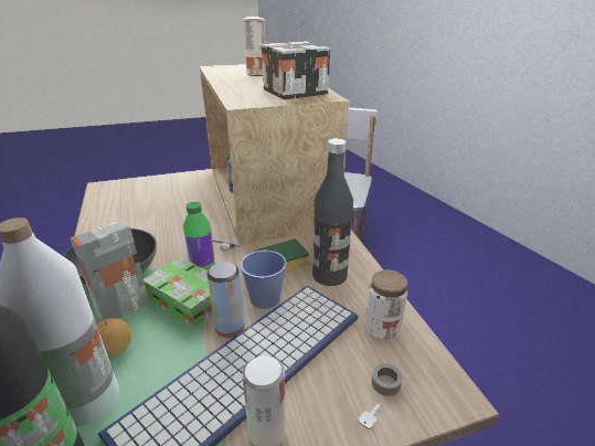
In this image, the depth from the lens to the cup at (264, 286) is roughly 765 millimeters.
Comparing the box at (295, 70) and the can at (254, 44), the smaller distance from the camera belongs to the box.
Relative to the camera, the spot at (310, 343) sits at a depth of 705 millimeters.
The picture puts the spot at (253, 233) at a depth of 994 millimeters.
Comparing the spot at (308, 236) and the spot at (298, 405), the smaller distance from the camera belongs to the spot at (298, 405).
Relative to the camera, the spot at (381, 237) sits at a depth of 2731 millimeters.
